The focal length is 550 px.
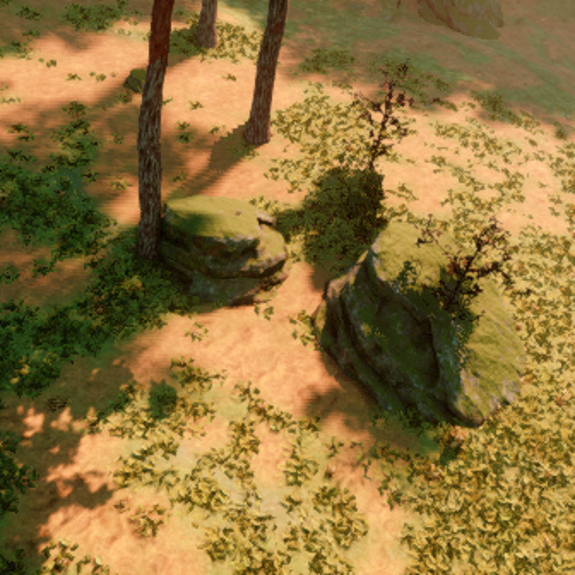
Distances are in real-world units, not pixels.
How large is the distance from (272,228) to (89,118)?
1072cm

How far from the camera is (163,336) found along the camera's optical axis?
18846mm

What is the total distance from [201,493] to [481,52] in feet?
127

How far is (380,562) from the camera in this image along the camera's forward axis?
50.1 ft

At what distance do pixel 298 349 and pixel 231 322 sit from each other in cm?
258

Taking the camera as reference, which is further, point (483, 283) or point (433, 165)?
point (433, 165)

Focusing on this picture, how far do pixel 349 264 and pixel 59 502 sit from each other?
43.2ft

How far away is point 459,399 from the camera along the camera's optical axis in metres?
18.2

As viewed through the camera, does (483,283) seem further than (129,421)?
Yes

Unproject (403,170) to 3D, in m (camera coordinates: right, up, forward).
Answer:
(6.04, 6.13, 27.73)

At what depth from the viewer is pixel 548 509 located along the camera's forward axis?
16829 mm

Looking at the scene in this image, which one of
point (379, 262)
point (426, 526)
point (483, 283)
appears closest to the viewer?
point (426, 526)

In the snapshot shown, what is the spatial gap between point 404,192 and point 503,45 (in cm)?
2547

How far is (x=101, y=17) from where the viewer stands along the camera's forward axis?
31.7 m

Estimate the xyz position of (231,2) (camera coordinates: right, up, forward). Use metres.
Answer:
(-3.96, 20.70, 38.61)

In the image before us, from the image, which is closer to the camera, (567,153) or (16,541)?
(16,541)

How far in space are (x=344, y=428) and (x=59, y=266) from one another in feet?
38.0

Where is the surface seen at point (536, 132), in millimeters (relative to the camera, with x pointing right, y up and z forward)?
(15531, 9676, 32669)

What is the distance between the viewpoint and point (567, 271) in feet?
79.5

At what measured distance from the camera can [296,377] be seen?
1877cm

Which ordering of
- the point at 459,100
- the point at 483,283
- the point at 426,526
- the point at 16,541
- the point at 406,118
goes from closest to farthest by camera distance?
the point at 16,541 < the point at 426,526 < the point at 483,283 < the point at 406,118 < the point at 459,100

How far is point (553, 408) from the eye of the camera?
63.1 feet

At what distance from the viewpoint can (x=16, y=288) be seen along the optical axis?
19124 millimetres
